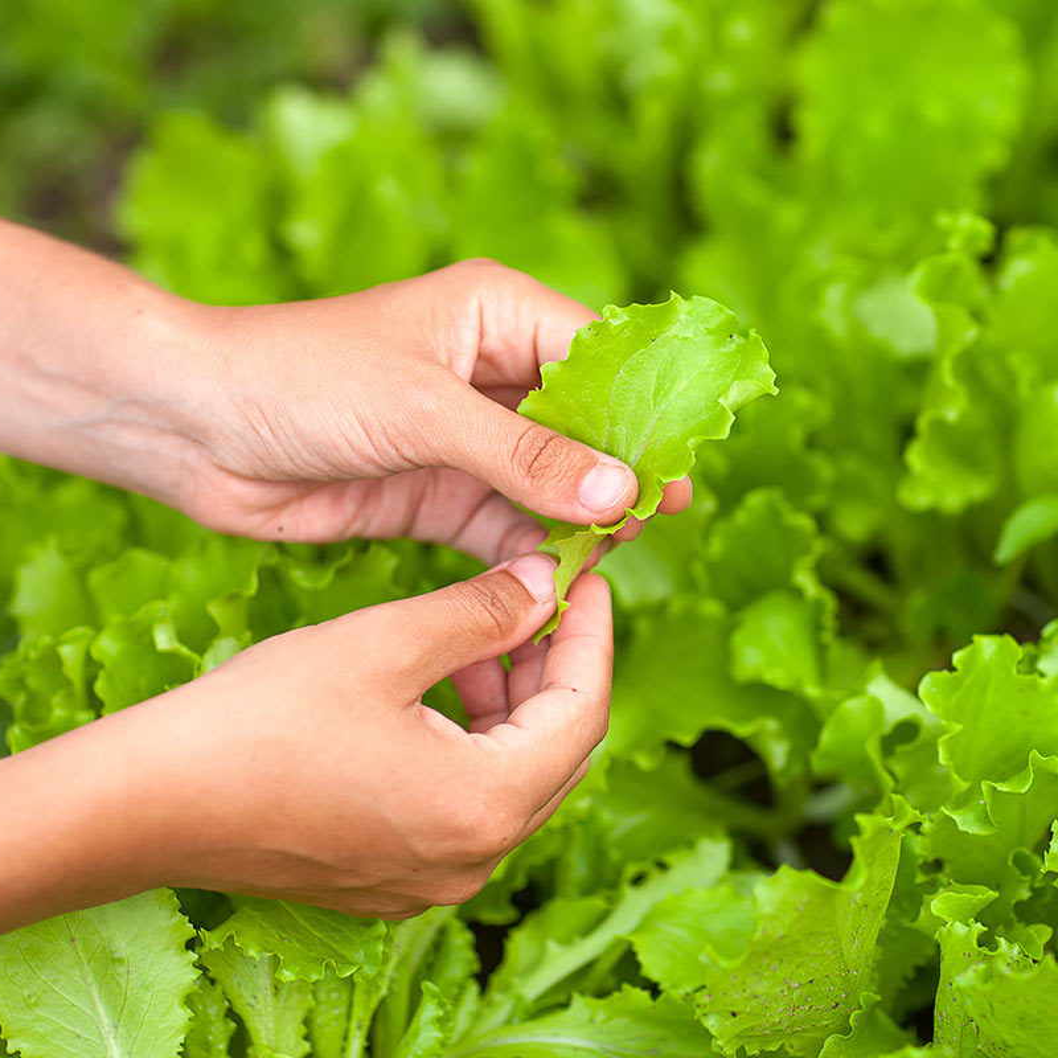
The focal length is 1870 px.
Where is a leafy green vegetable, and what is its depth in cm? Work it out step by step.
Position in the image: (648, 400)
Endpoints: (546, 546), (725, 308)
Apparent span = √((725 − 546)² + (546 − 308)²) = 298 px
True span ≈ 7.3 cm
Distance from the camera = focal length × true span ÷ apparent span = 1870 × 7.3 ÷ 298 = 45.8 cm
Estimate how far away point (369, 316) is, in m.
0.492
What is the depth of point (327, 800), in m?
0.422
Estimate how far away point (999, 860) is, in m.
0.493
